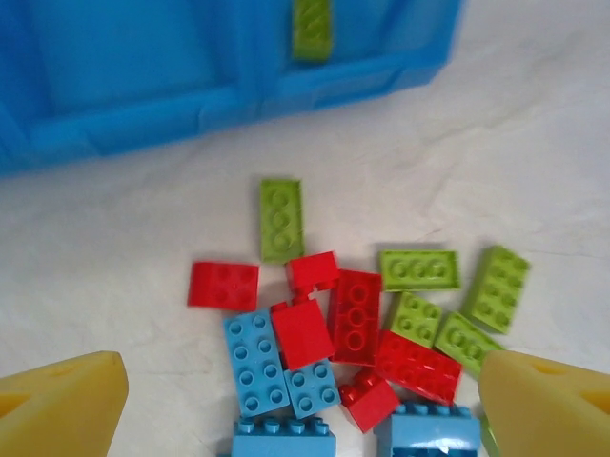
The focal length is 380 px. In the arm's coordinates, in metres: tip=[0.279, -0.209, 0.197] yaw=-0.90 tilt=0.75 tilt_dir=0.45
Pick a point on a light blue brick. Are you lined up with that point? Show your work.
Light blue brick: at (295, 438)
Spot straight below the gripper: (250, 349)
Offset right in the picture ≈ 0.027 m
Offset up in the picture ≈ -0.051 m
Picture right, in the arm's axes = (cos(yaw), sin(yaw)) = (cos(-0.90), sin(-0.90)) = (0.622, -0.783)
Picture up, in the arm's axes = (-sin(yaw), cos(yaw)) = (0.783, 0.622)
Move = offset right × picture right + offset up × picture up = 0.027 × (0.622, -0.783) + (-0.051) × (0.783, 0.622) = (-0.023, -0.053) m
Target = tip + move = (0.279, -0.209) + (-0.023, -0.053) = (0.256, -0.262) m
Distance to move = √((-0.023)² + (-0.053)²) = 0.058 m
Lined up (within 0.02 m)? 0.058 ≥ 0.02, so no
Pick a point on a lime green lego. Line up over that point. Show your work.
Lime green lego: at (282, 245)
Spot straight below the gripper: (250, 349)
Offset right in the picture ≈ 0.021 m
Offset up in the picture ≈ 0.074 m
Picture right, in the arm's axes = (cos(yaw), sin(yaw)) = (cos(-0.90), sin(-0.90)) = (0.622, -0.783)
Picture up, in the arm's axes = (-sin(yaw), cos(yaw)) = (0.783, 0.622)
Move = offset right × picture right + offset up × picture up = 0.021 × (0.622, -0.783) + 0.074 × (0.783, 0.622) = (0.071, 0.030) m
Target = tip + move = (0.279, -0.209) + (0.071, 0.030) = (0.350, -0.179) m
Distance to move = √(0.071² + 0.030²) = 0.077 m
Already lined up (within 0.02 m)? 0.077 ≥ 0.02, so no
